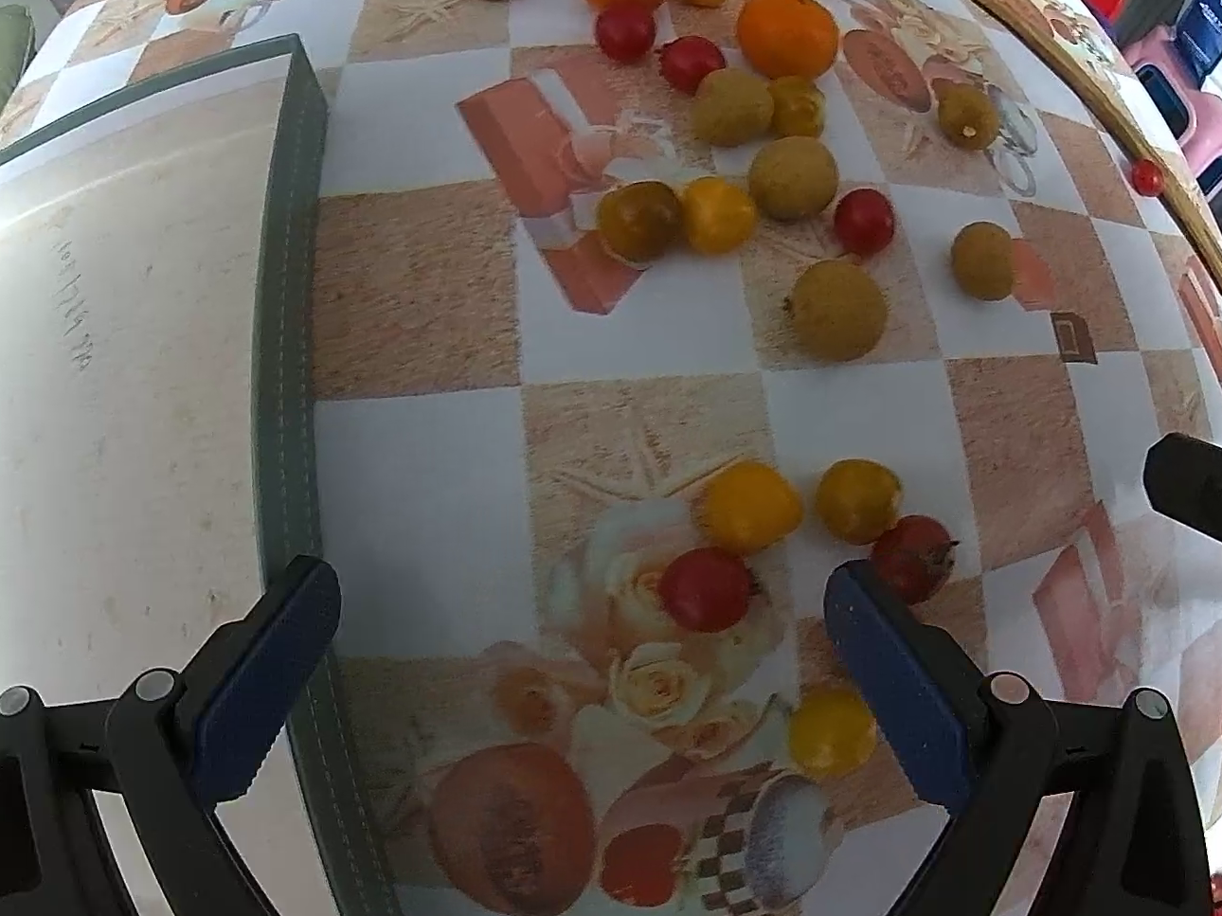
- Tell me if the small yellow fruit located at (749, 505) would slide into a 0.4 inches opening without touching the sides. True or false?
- false
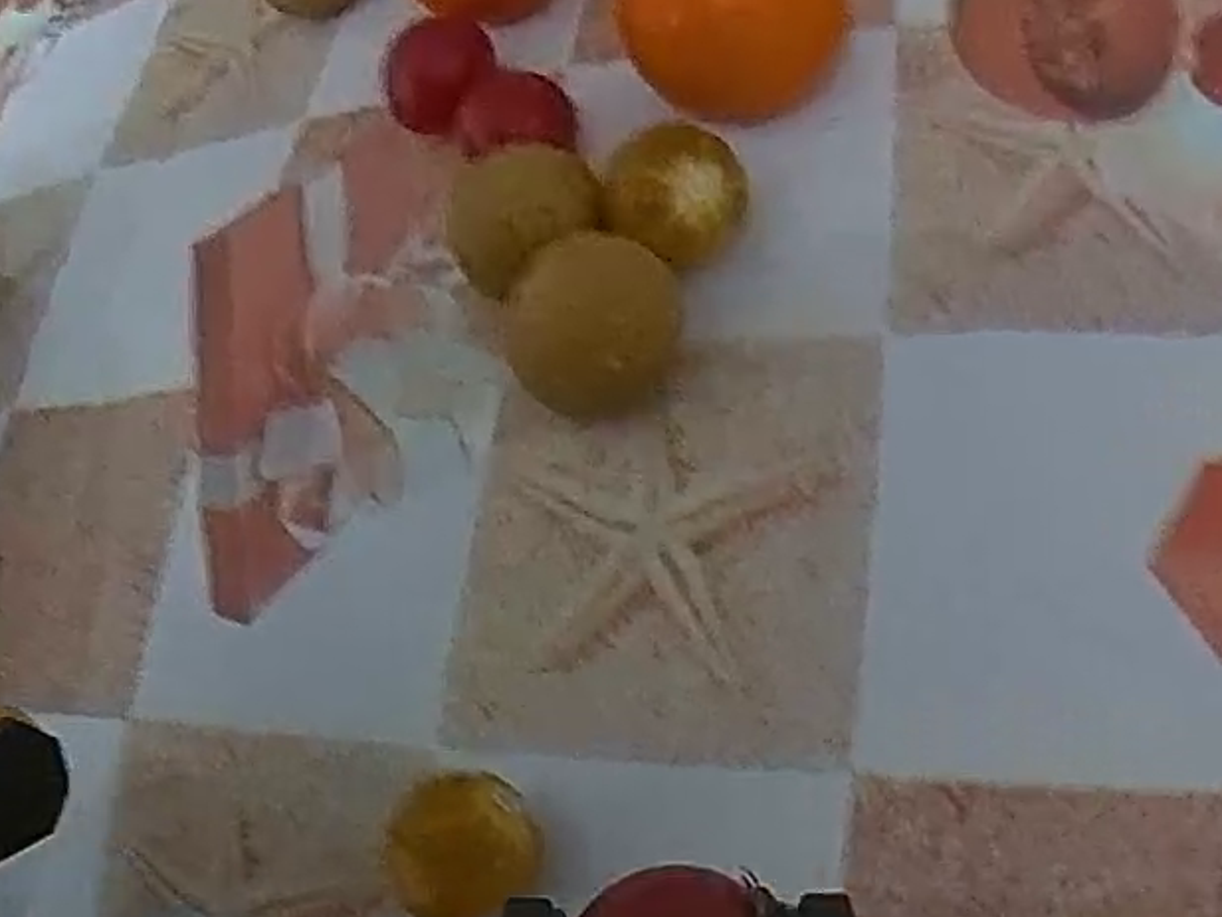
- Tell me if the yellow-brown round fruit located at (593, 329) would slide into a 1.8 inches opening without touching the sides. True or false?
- true
